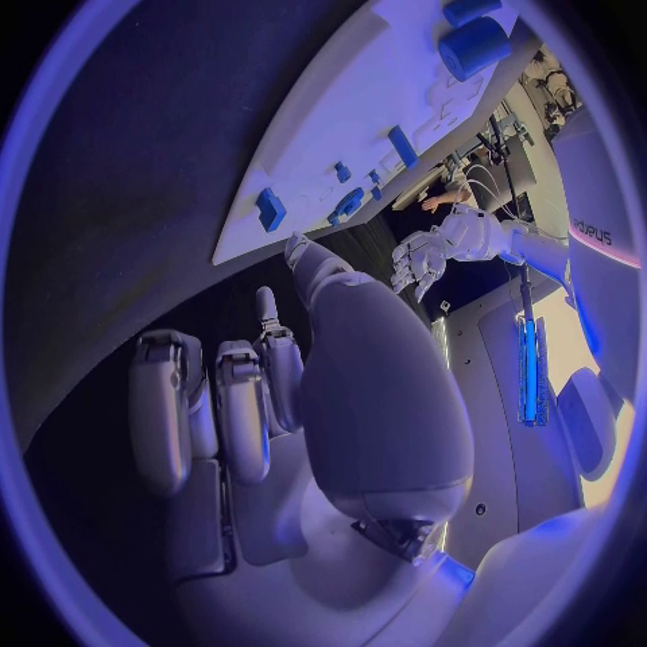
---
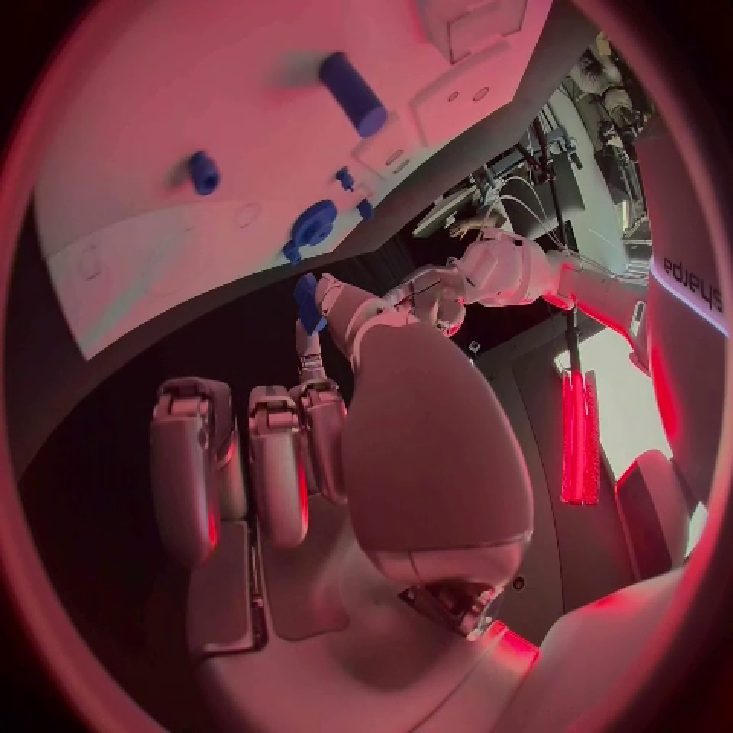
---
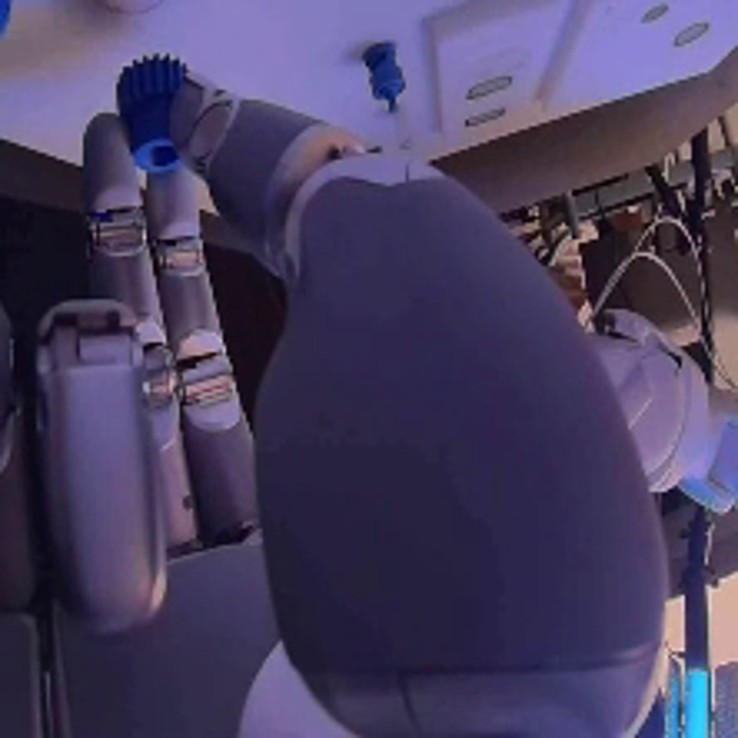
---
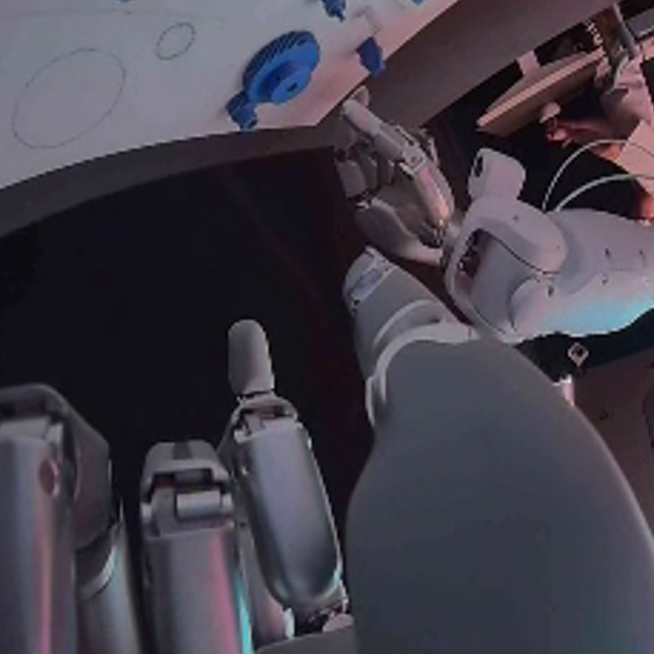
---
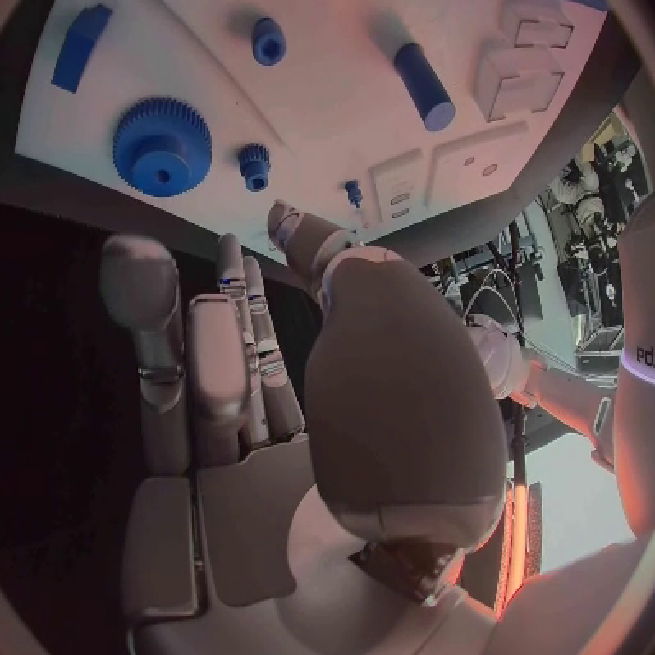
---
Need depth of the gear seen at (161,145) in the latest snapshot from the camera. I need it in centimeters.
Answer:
Maybe 8.0 cm.
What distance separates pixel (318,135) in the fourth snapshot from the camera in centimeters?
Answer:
49.9 cm, roughly.
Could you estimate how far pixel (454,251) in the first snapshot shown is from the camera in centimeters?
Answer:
Somewhere near 31.6 cm.
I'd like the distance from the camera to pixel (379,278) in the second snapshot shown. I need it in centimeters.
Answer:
Close to 166.6 cm.
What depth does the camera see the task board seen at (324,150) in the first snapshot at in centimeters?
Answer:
Close to 11.7 cm.
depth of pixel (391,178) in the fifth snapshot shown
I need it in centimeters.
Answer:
Roughly 19.3 cm.
